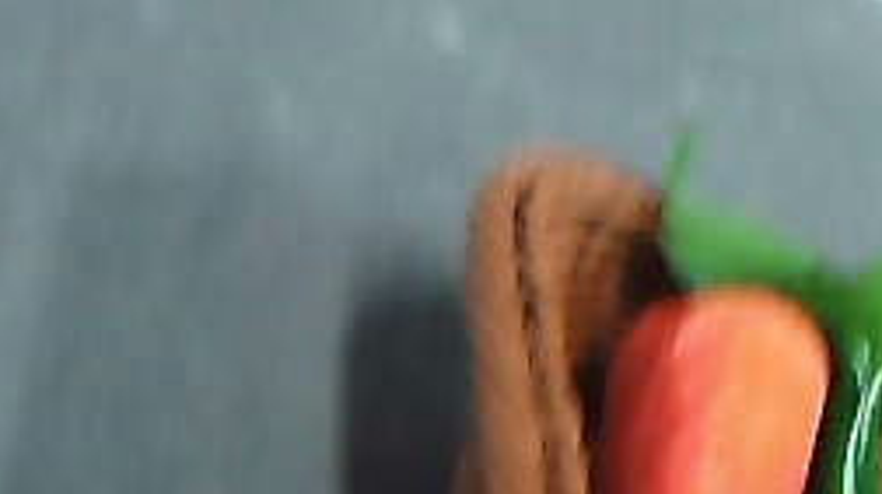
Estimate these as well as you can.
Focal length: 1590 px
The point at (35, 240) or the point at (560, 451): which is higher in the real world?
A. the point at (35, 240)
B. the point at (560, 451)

B.

